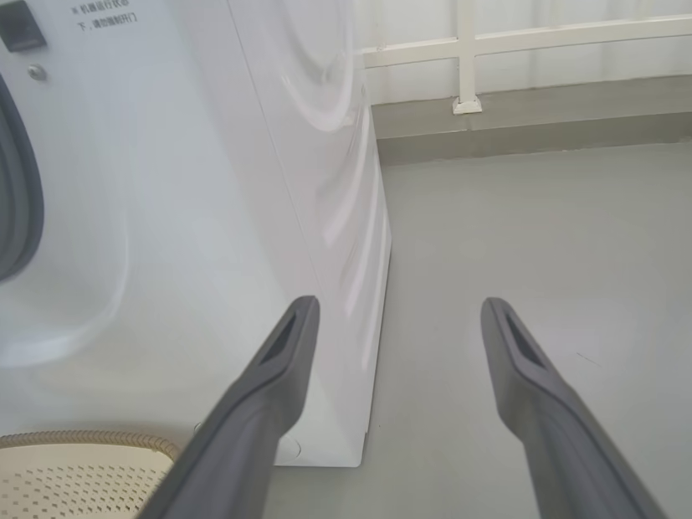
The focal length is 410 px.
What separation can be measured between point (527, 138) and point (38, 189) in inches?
38.60

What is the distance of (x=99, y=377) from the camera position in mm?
391

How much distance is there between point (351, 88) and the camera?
0.517m

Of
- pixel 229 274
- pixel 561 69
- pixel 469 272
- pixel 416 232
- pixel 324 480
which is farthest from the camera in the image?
pixel 561 69

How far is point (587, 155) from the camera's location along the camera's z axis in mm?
937

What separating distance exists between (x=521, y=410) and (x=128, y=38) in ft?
0.730

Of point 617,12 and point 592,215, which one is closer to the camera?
point 592,215

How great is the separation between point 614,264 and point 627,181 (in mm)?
293

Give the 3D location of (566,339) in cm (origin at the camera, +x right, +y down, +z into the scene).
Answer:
(30.9, 11.2, 54.6)

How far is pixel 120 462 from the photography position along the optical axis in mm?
432

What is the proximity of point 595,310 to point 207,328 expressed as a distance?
0.536 m

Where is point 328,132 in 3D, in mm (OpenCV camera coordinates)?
(-16, -121, 401)

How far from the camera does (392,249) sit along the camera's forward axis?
2.615 ft

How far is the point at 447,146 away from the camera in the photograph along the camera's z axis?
103.6cm

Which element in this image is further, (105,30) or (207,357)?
(207,357)

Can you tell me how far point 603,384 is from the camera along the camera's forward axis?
0.480 m

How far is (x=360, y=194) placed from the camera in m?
0.526

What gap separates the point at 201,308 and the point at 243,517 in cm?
26.2

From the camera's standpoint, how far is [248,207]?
0.248m

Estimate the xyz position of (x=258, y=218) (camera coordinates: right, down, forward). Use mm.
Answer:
(-52, -25, 255)

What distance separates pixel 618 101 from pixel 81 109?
3.794ft

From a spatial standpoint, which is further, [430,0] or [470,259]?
[430,0]

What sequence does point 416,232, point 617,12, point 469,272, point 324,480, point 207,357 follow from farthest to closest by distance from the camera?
point 617,12, point 416,232, point 469,272, point 324,480, point 207,357
